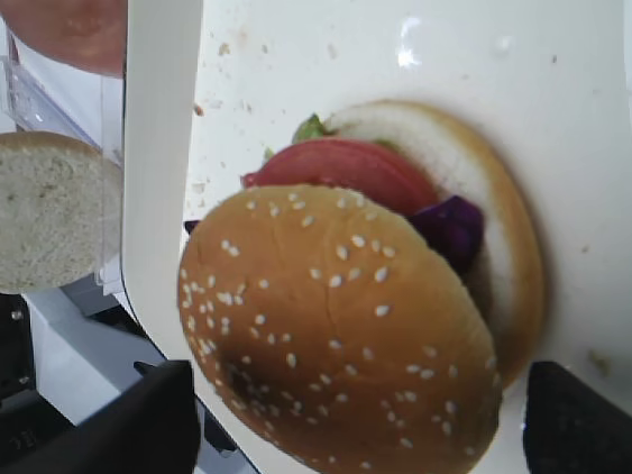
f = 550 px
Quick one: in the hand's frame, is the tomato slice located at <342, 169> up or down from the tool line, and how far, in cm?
It's 4 centimeters up.
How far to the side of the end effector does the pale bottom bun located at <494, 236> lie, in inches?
Probably 1 inch right.
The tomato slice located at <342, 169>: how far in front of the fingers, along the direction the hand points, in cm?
3 centimeters in the pointing direction.
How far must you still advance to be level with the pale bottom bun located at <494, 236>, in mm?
16 millimeters more.
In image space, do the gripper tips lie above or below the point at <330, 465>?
In the picture, the gripper tips are above the point at <330, 465>.
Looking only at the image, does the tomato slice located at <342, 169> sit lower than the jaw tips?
No.
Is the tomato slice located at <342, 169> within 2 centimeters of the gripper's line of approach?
no
